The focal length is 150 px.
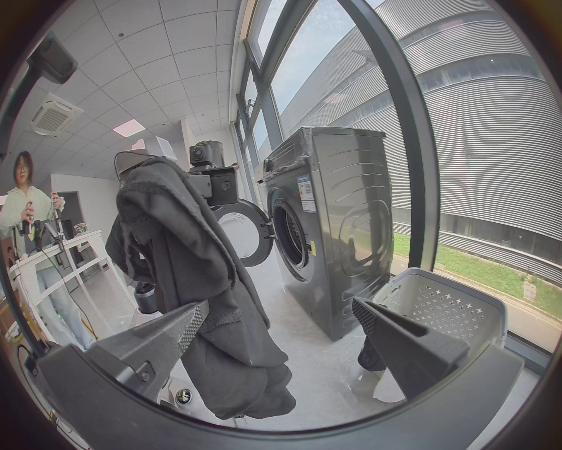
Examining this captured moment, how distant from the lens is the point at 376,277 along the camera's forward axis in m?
0.614

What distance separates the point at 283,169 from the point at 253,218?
1.548 feet

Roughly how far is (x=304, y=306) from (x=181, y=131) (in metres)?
5.393

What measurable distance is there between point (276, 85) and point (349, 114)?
133.2 centimetres

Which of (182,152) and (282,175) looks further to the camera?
(182,152)

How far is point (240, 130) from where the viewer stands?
411.2 cm

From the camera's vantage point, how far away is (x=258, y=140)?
2954mm

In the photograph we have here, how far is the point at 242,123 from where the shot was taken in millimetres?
3201

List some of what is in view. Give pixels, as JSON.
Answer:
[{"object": "garment", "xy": [176, 247]}, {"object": "white table", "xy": [74, 274]}]

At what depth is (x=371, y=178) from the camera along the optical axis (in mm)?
501

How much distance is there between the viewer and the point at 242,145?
4393mm

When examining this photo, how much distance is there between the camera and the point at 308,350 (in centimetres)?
59.2

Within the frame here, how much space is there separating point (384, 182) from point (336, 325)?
638 mm

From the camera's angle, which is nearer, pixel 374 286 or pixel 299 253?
pixel 374 286

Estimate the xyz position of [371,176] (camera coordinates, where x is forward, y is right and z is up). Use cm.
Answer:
(49.9, 33.4, 18.0)

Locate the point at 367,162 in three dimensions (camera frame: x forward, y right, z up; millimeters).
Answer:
(481, 311, 227)

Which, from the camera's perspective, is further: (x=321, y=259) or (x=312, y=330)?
(x=312, y=330)

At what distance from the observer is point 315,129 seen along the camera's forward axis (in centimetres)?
38.9
